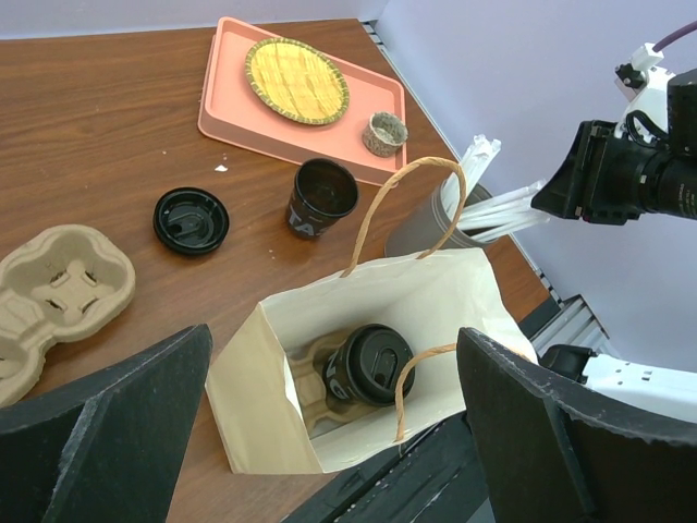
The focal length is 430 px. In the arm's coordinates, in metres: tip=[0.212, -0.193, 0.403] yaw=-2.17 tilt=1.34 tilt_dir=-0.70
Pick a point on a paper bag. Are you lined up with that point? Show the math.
Paper bag: pixel (427, 294)
Spot straight below the gripper: (204, 437)
Error right in the picture ≈ 0.179 m
Error up in the picture ≈ 0.126 m
Picture right, in the arm's axes = (cos(yaw), sin(yaw)) = (cos(-2.17), sin(-2.17)) = (-0.564, -0.826)
Picture up, in the arm's axes = (-sin(yaw), cos(yaw)) = (0.826, -0.564)
Move = error right × picture right + error up × picture up = 0.179 × (-0.564, -0.826) + 0.126 × (0.826, -0.564) = (0.003, -0.219) m
Target = tip + move = (0.212, -0.193) + (0.003, -0.219) = (0.215, -0.412) m
Length of the move = √(0.003² + (-0.219)²) = 0.219 m
Lined up (within 0.02 m)? 0.219 ≥ 0.02, so no
